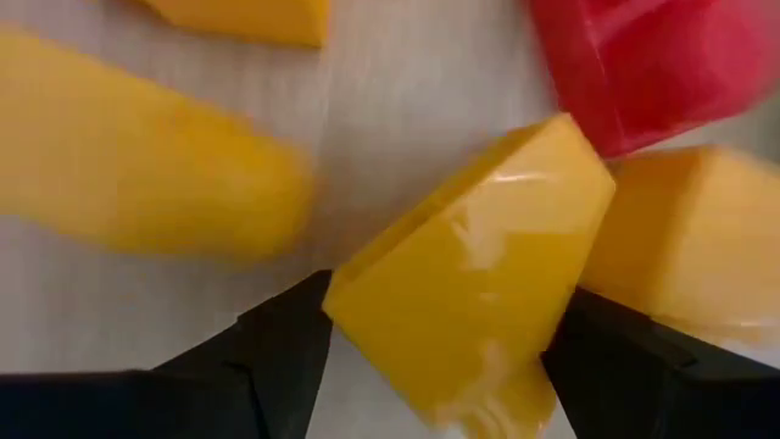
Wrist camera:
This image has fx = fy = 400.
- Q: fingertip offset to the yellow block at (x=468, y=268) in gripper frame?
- right by 0.4 centimeters, up by 2.1 centimeters, back by 2.9 centimeters
